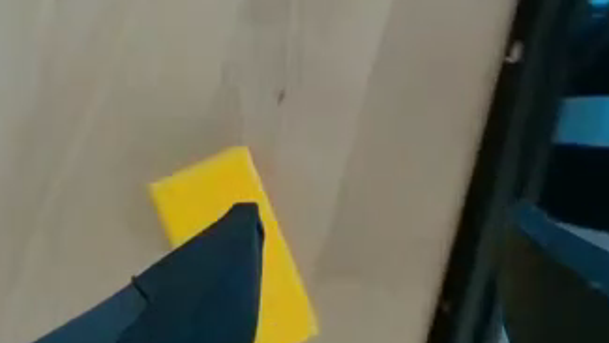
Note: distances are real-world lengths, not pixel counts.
the spot at pixel [396, 147] ↔ the spot at pixel [458, 143] distance	2.5 centimeters
point-to-point distance the spot at pixel [94, 120]–the spot at pixel [257, 25]	5.6 centimeters
the spot at pixel [458, 143] range from camera	21.4 centimeters
which nearer the spot at pixel [167, 210] or the spot at pixel [332, 42]	the spot at pixel [167, 210]
the spot at pixel [476, 0] camera depth	21.2 centimeters
estimated depth of the spot at pixel [257, 25]	18.3 centimeters
